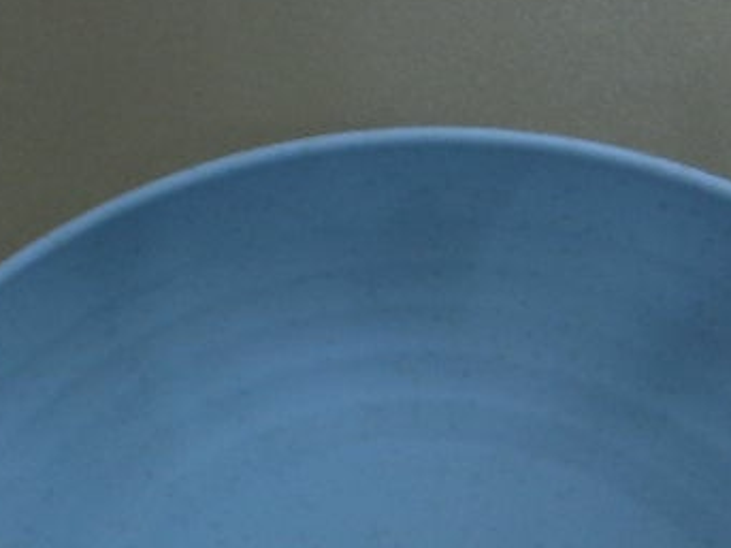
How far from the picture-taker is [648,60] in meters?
0.189

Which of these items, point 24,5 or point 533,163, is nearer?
point 533,163

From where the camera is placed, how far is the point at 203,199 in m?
0.156

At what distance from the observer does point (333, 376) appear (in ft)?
0.560

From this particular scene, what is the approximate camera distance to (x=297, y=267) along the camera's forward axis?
0.538ft

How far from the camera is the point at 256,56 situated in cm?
19.2

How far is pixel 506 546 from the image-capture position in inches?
6.50

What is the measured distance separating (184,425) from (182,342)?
15mm

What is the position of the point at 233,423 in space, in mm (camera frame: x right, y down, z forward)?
(-23, 26, 169)

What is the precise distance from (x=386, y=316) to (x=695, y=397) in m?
0.053

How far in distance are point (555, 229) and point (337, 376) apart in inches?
1.74

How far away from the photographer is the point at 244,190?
6.16 inches

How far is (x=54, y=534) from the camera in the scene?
0.162m

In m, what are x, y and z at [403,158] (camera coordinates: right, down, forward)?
(0.006, -0.018, 0.157)

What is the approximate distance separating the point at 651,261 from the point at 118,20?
11.1 centimetres

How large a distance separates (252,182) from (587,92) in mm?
69

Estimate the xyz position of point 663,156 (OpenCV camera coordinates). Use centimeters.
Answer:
(5.4, -2.1, 18.3)

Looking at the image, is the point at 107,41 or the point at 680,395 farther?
the point at 107,41

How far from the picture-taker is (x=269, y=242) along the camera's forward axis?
16.1cm

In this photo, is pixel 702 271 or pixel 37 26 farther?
pixel 37 26

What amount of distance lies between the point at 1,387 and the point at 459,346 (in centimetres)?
7.7
